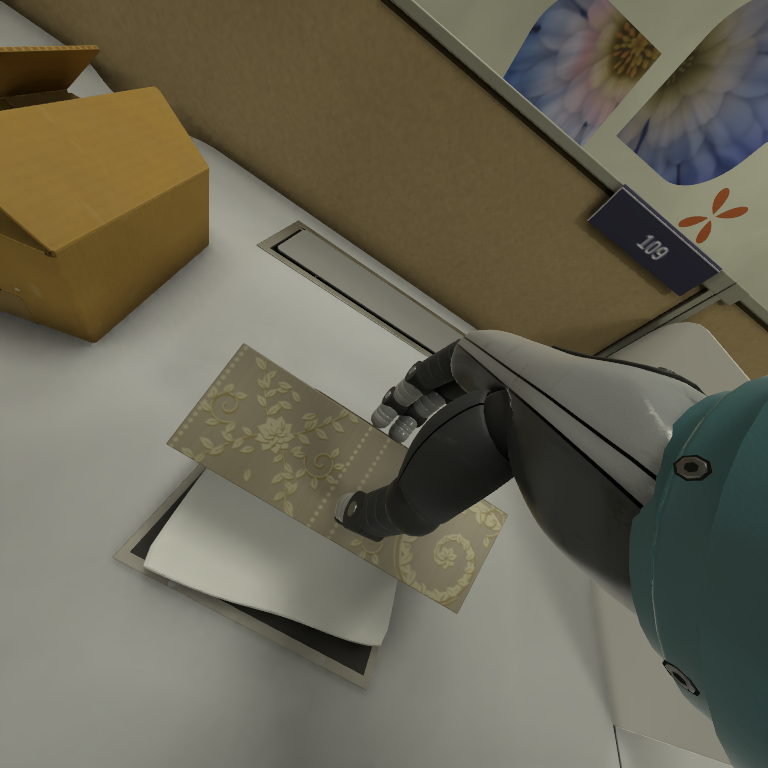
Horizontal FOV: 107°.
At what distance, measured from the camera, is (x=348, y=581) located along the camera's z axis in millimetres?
222

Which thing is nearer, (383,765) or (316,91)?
(383,765)

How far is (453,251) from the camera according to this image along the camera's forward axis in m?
0.500

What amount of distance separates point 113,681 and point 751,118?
2844 millimetres

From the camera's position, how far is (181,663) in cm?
17.9

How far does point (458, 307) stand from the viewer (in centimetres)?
56.9

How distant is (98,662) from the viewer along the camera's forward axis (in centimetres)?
16.5

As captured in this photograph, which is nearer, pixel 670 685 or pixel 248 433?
pixel 248 433

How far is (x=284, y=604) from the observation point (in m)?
0.199

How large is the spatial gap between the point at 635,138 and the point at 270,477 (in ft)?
8.297

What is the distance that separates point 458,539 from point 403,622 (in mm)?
128

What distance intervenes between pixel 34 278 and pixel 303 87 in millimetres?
431

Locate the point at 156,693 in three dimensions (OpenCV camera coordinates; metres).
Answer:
(-0.135, 0.184, 0.169)

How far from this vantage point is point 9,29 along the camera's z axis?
1.361 feet

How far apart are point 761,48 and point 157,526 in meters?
2.751

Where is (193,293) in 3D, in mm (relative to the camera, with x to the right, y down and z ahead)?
(-217, -103, 323)

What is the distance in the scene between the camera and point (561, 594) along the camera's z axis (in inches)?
13.21

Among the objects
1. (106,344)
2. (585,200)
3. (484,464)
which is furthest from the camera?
(585,200)

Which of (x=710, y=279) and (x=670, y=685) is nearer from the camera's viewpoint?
(x=670, y=685)

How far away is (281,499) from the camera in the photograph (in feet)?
0.542

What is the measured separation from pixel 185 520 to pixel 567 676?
39.2cm

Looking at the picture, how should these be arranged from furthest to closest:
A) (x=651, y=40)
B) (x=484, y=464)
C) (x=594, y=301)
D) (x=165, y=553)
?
(x=651, y=40) → (x=594, y=301) → (x=165, y=553) → (x=484, y=464)

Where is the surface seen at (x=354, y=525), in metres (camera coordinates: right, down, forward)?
(-0.013, 0.060, 0.121)
